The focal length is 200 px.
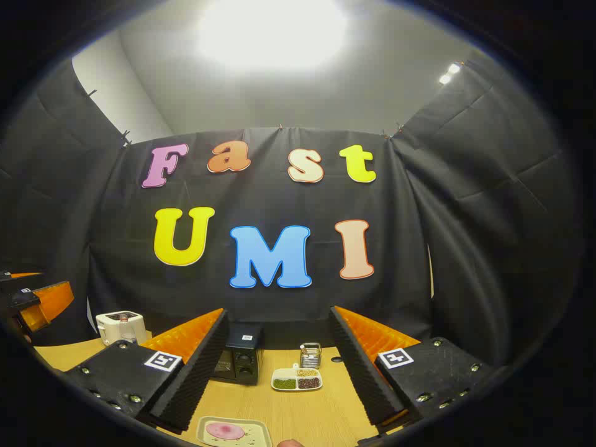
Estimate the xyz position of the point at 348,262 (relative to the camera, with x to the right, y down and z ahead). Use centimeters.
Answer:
(21.7, 18.4, 81.0)

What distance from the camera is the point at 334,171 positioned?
3.159 feet

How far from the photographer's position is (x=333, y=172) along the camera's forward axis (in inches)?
37.76

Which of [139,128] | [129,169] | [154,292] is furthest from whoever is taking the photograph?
[139,128]

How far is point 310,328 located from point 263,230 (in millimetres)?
521

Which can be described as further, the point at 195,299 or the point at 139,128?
the point at 139,128

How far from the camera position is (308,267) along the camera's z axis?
791mm

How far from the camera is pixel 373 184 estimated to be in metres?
0.955

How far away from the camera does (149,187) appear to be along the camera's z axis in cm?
85.7

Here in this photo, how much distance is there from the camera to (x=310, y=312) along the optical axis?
0.734 metres

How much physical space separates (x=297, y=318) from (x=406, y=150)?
3.714 ft

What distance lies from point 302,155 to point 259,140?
0.854 ft

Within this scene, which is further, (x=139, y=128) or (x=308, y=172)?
(x=139, y=128)

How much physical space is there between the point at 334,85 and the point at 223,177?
2018 mm

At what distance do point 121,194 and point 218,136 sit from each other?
2.361ft

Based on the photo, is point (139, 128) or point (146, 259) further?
point (139, 128)

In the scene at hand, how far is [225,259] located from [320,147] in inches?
31.97

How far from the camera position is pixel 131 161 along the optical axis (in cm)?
90.2

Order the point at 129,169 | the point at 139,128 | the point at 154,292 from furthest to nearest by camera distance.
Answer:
the point at 139,128 > the point at 129,169 > the point at 154,292

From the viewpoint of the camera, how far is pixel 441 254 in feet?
2.364

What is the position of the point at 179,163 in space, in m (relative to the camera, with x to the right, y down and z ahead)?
(-0.652, -0.390, 0.924)

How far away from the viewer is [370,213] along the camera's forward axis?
89.7cm

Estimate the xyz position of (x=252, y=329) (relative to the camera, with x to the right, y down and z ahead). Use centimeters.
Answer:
(-14.1, 40.4, 56.3)
